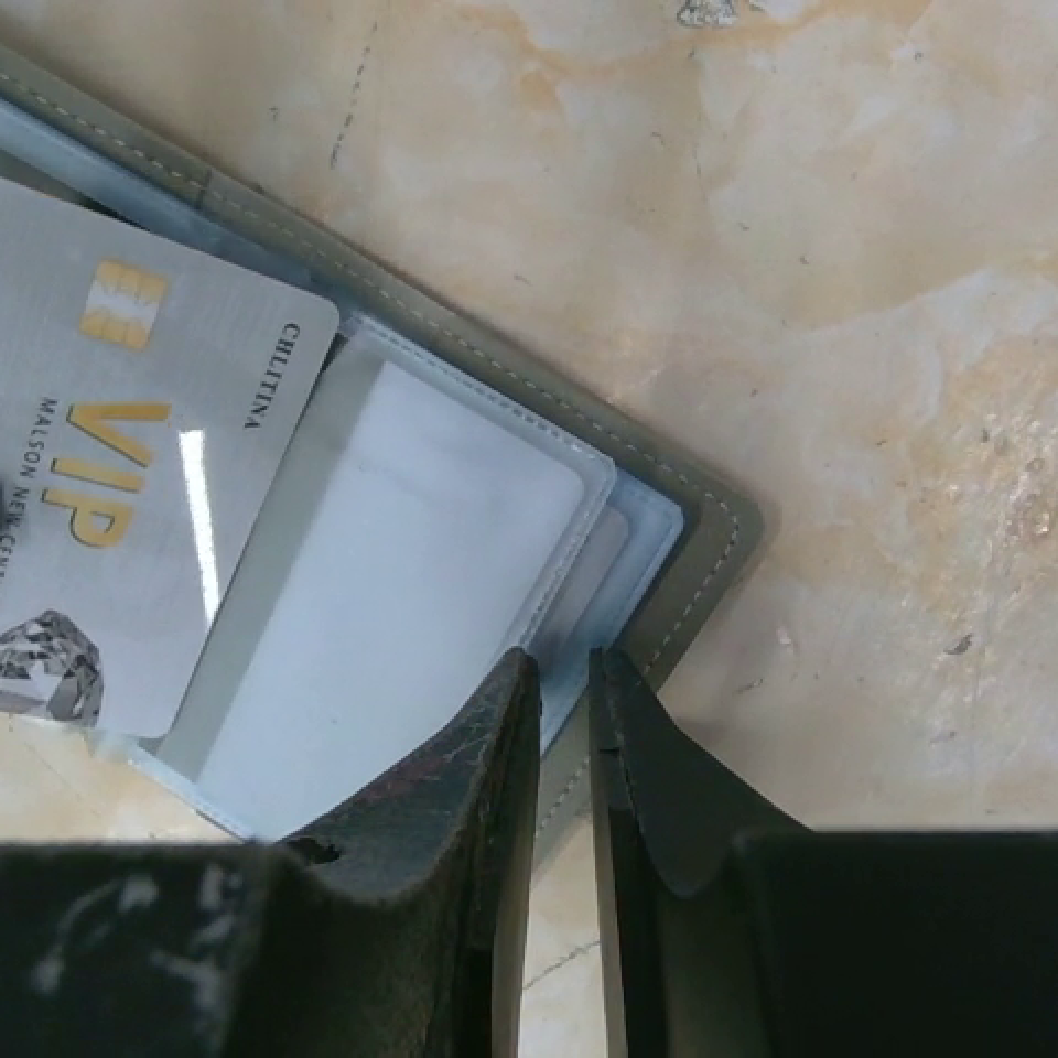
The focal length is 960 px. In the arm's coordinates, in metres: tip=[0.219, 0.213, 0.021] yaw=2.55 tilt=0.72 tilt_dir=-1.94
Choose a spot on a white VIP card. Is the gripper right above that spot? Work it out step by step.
White VIP card: pixel (87, 362)
Going straight down, the gripper lands at: (571, 658)
Offset right in the picture ≈ -0.066 m
Offset up in the picture ≈ 0.046 m
Picture right, in the arm's axes = (cos(yaw), sin(yaw)) = (cos(2.55), sin(2.55)) = (-0.830, 0.558)
Picture up, in the arm's axes = (-sin(yaw), cos(yaw)) = (-0.558, -0.830)
Move = offset right * picture right + offset up * picture up = -0.066 * (-0.830, 0.558) + 0.046 * (-0.558, -0.830) = (0.029, -0.075) m
Goal = tip + move = (0.219, 0.213) + (0.029, -0.075) = (0.248, 0.138) m
Length of the move = sqrt(0.029^2 + (-0.075)^2) = 0.080 m
Lined up (within 0.02 m)? 0.080 >= 0.02, so no
